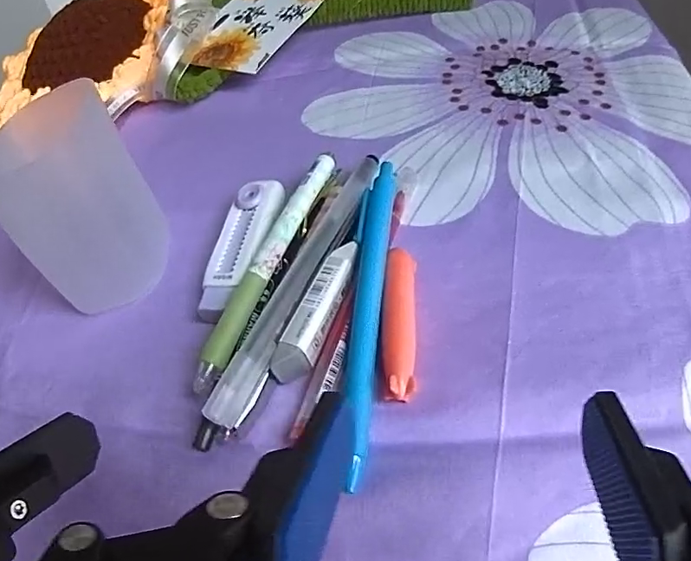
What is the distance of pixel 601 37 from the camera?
303 mm

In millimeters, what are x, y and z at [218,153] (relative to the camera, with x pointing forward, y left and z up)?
(317, 80, 76)

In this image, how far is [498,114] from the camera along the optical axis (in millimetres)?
278

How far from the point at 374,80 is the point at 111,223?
188 millimetres

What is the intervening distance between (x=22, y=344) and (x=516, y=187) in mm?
281

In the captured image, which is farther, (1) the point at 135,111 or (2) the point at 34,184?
(1) the point at 135,111

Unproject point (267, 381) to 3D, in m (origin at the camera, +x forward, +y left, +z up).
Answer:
(0.205, 0.031, -0.039)

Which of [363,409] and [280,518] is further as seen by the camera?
[363,409]

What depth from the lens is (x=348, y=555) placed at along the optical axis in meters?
0.163

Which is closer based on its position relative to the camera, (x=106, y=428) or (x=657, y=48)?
(x=106, y=428)

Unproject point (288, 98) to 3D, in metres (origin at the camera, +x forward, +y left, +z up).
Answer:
(0.336, 0.041, 0.118)

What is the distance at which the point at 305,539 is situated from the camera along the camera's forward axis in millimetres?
82

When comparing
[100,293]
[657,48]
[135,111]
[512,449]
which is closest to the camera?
[512,449]

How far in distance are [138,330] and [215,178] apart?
0.102m

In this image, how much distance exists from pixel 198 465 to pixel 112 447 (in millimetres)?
47

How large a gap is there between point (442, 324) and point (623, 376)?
7.3 cm

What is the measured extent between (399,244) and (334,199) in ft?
0.127

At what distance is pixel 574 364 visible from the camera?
0.591ft

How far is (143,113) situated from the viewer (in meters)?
0.377

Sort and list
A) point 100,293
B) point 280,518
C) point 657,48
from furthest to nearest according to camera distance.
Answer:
point 657,48, point 100,293, point 280,518

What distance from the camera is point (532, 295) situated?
20.3 centimetres

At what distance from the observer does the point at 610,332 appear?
183 millimetres

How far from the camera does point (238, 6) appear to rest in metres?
0.385
